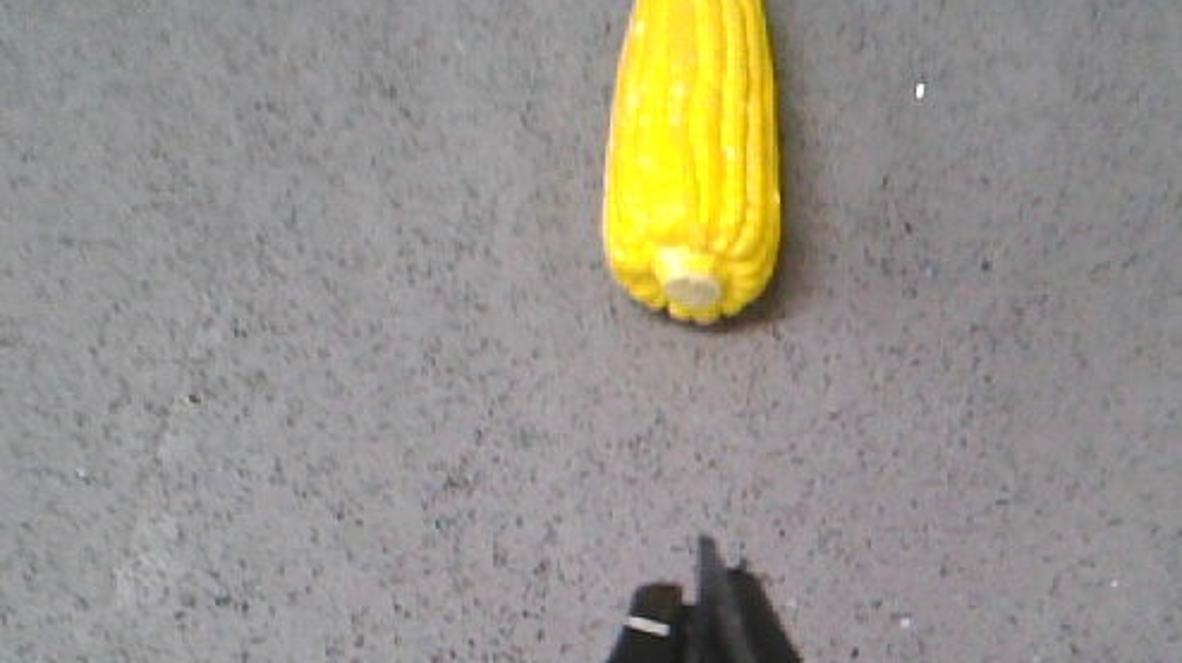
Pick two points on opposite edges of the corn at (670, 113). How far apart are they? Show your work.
Actual size ≈ 4.7 cm
Opposite edges: (613, 113), (774, 113)
Apparent size = 774 − 613 = 161 px
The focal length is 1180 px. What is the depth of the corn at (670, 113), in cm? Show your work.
Distance = focal length × actual size / apparent size = 1180 × 4.7 / 161 = 34.4 cm
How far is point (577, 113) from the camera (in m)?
0.402
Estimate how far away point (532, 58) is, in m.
0.420
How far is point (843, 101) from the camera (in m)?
0.402
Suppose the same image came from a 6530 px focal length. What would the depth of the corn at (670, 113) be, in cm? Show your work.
Distance = focal length × actual size / apparent size = 6530 × 4.7 / 161 = 190.6 cm
